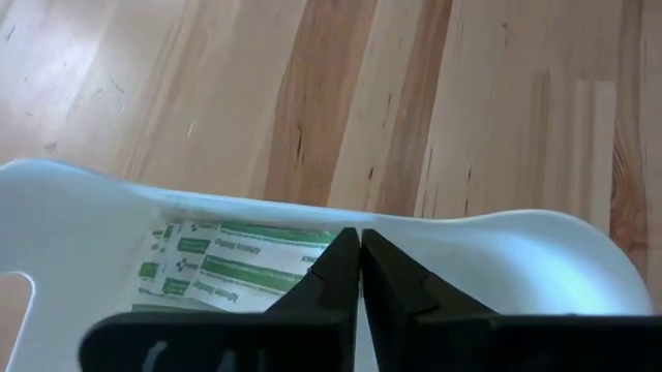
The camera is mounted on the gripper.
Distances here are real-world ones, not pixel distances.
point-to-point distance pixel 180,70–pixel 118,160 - 0.067 m
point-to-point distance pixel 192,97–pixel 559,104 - 0.205 m
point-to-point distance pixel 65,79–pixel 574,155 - 0.308 m
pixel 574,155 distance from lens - 0.164 m
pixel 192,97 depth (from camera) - 0.203 m
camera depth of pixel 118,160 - 0.198 m
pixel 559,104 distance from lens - 0.172 m
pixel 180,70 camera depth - 0.209 m
